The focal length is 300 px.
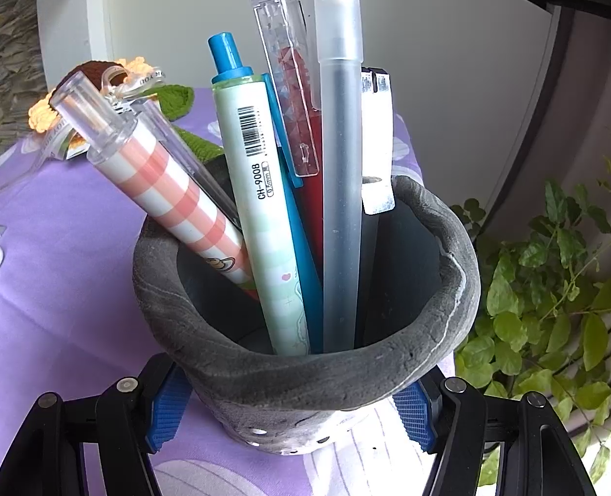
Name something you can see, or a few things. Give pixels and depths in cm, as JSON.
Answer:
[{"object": "purple-clothed worktop", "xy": [41, 303], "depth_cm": 13.4}, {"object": "grey pen pot", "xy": [310, 371], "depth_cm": 4.7}]

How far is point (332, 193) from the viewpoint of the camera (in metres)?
0.063

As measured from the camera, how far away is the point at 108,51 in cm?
53.3

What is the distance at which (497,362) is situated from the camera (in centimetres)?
35.2

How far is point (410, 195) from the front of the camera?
0.072 m

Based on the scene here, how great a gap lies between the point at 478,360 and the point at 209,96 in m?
0.553

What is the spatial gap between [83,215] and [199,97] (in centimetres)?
28.2

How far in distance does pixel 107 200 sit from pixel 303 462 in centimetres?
23.5

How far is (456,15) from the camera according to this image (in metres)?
0.414

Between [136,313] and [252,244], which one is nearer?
[252,244]

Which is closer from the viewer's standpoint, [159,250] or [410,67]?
[159,250]

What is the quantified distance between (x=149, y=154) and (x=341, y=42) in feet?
0.140

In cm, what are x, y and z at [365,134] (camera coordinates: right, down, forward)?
(1.4, -2.6, 6.5)

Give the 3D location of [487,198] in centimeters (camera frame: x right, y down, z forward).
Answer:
(49.7, -13.3, 70.7)

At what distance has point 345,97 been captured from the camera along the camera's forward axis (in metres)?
0.054

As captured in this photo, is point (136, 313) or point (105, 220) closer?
point (136, 313)

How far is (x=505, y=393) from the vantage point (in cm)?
33.9

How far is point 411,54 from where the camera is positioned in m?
0.503
